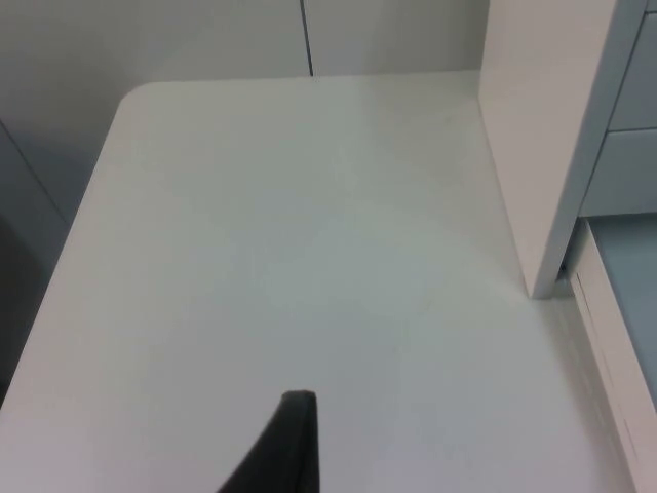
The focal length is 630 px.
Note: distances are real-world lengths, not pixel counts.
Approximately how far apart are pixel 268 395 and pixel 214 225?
0.182 meters

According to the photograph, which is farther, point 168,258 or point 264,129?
point 264,129

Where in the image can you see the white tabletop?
(286,237)

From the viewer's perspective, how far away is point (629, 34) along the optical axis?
31.6 centimetres

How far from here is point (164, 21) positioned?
650 millimetres

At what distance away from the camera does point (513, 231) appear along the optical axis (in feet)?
1.758

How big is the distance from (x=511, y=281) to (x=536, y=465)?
15.0cm

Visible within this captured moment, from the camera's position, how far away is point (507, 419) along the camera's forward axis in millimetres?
444

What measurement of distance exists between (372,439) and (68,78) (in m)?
0.530

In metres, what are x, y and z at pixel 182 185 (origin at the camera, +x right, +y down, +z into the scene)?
(-0.146, -0.070, 0.612)

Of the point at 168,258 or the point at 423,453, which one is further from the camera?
the point at 168,258

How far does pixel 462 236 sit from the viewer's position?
0.546 m

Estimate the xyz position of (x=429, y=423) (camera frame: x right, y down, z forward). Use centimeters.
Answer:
(6.9, 11.7, 44.5)

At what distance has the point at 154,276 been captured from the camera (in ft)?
1.788

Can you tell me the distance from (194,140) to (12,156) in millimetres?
301

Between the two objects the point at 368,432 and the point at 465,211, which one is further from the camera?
the point at 465,211

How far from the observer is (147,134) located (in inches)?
26.11

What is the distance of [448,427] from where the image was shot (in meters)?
0.442
